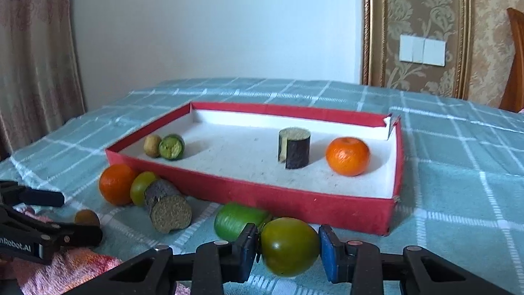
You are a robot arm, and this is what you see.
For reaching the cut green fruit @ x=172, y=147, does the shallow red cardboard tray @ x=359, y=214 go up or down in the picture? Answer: up
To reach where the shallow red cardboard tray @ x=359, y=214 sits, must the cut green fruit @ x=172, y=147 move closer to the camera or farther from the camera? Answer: closer
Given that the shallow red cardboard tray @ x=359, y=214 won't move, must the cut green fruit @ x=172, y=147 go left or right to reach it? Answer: right
